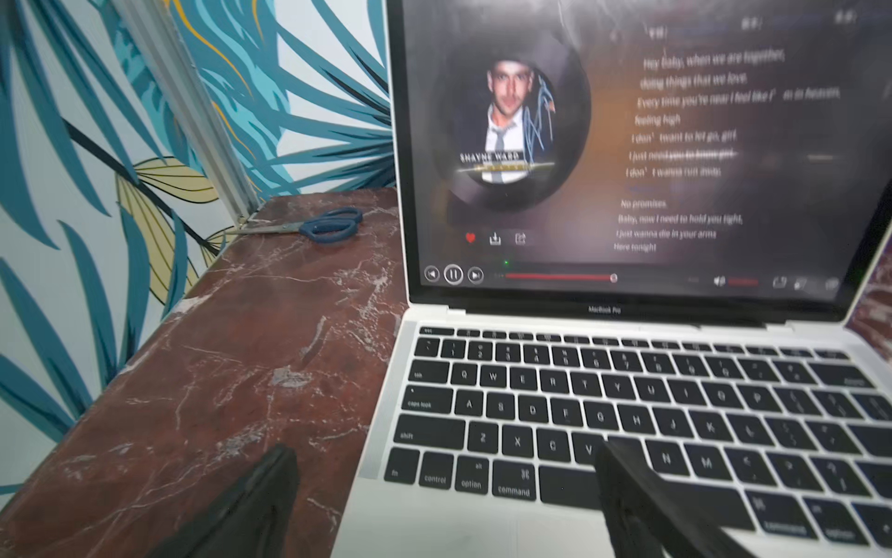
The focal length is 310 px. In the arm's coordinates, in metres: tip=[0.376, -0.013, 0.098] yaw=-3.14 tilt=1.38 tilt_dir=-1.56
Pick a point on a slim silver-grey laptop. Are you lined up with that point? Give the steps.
Slim silver-grey laptop: pixel (646, 154)
Going straight down, the gripper lands at: (454, 541)
Error right in the picture ≈ 0.126 m
Error up in the picture ≈ 0.151 m
Picture right, in the arm's axes = (cos(yaw), sin(yaw)) = (cos(-3.14), sin(-3.14)) = (-1.000, -0.002)
Picture up, in the arm's axes = (-sin(yaw), cos(yaw)) = (0.002, -1.000)
Move = error right × picture right + error up × picture up = 0.126 × (-1.000, -0.002) + 0.151 × (0.002, -1.000) = (-0.126, -0.151) m
Target = tip + move = (0.376, -0.013) + (-0.126, -0.151) = (0.250, -0.164) m
Length of the move = √((-0.126)² + (-0.151)²) = 0.197 m
Lined up (within 0.02 m)? 0.197 ≥ 0.02, so no
